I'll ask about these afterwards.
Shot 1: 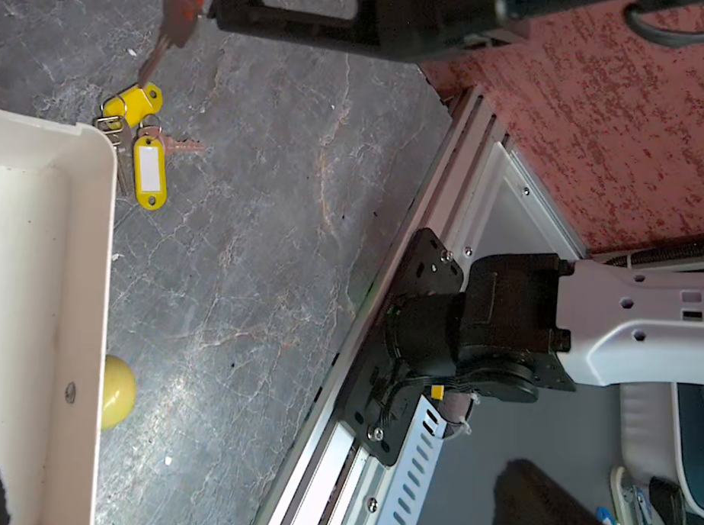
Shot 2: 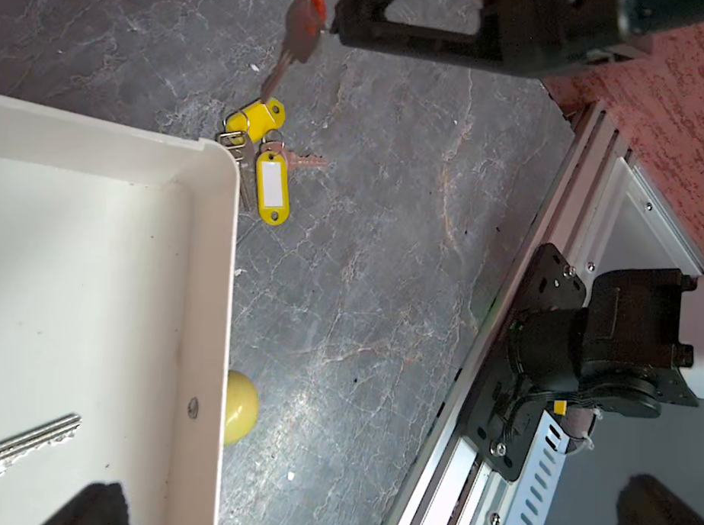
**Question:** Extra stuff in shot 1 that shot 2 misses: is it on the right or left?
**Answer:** Right.

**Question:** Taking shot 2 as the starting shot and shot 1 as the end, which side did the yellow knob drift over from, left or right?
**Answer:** Right.

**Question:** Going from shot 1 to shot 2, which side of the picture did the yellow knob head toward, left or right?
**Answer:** Right.

